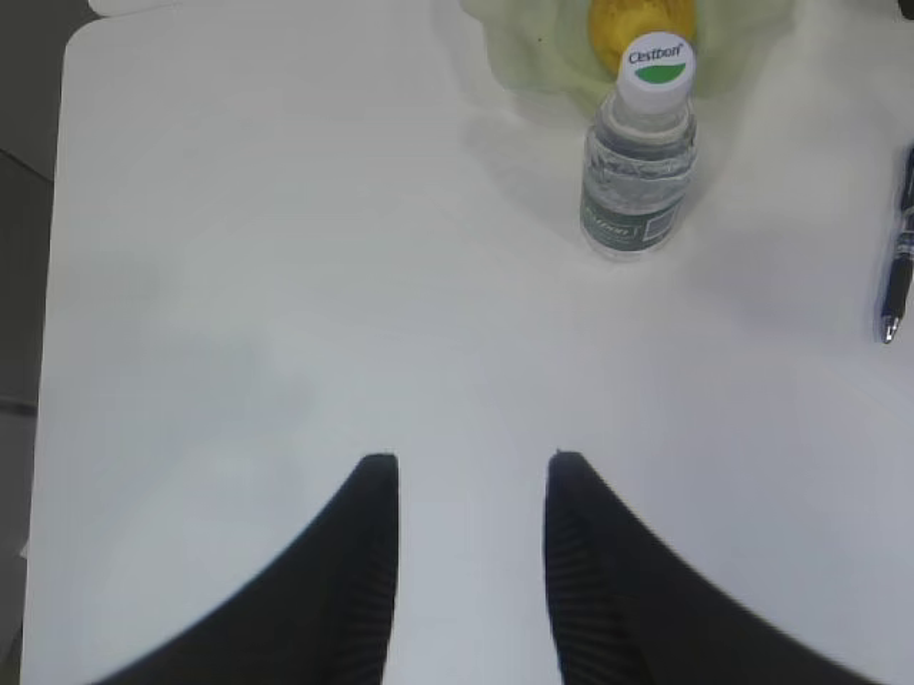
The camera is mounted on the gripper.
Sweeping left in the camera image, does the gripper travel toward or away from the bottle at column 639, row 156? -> away from
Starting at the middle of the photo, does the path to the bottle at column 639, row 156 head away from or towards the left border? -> away from
